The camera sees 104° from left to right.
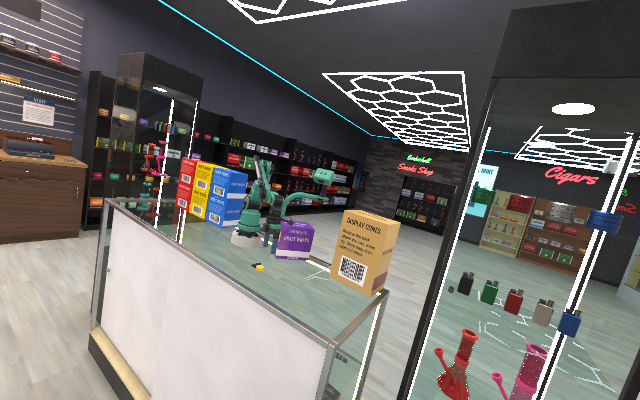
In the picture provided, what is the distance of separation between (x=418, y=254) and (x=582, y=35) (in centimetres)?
576.5

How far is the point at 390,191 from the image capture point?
10.348 metres

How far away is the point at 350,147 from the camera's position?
9.459 m

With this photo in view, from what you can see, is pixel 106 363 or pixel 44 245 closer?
pixel 106 363

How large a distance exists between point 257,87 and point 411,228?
6.999 metres

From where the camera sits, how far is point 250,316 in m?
0.840

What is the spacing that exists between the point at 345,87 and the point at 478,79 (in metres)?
2.601

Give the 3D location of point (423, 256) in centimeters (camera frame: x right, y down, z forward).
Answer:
(234.6, 128.1, 569.2)

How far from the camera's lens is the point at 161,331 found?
1142 mm

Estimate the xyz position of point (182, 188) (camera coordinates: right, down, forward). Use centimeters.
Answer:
(-88.5, -7.4, 161.6)

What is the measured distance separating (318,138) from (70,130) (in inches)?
217.07

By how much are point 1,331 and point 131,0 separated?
390.6cm

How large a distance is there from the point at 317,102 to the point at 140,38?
4.398m

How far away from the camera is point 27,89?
2.781 meters

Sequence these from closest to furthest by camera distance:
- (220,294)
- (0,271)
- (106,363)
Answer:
(220,294), (106,363), (0,271)

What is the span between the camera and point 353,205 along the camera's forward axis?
11061 mm

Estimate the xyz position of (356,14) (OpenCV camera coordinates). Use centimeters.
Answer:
(42.8, -217.6, 294.5)

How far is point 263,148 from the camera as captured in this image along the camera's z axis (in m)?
5.428

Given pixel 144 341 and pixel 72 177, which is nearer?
pixel 144 341

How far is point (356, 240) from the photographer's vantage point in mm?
1019

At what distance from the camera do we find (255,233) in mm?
1260

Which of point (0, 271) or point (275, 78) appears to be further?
point (275, 78)

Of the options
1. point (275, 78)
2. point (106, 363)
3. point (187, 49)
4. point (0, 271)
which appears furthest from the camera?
point (275, 78)
